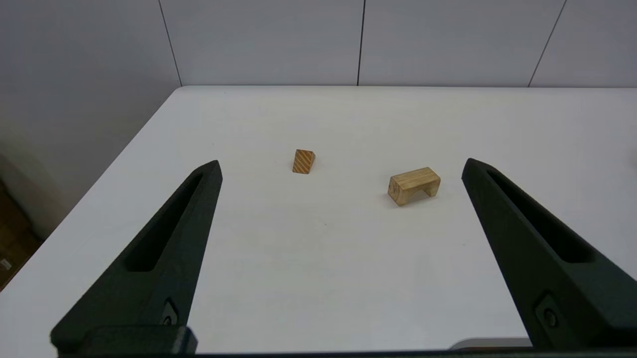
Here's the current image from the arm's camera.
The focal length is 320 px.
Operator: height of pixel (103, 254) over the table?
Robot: 0.000 metres.
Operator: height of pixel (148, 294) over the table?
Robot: 0.223 metres.
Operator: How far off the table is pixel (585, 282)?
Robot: 0.225 metres.
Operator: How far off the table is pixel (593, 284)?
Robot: 0.225 metres.
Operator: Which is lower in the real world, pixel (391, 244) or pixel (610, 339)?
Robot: Pixel (391, 244).
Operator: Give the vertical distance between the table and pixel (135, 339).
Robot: 0.226 metres.
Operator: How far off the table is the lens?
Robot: 0.285 metres.
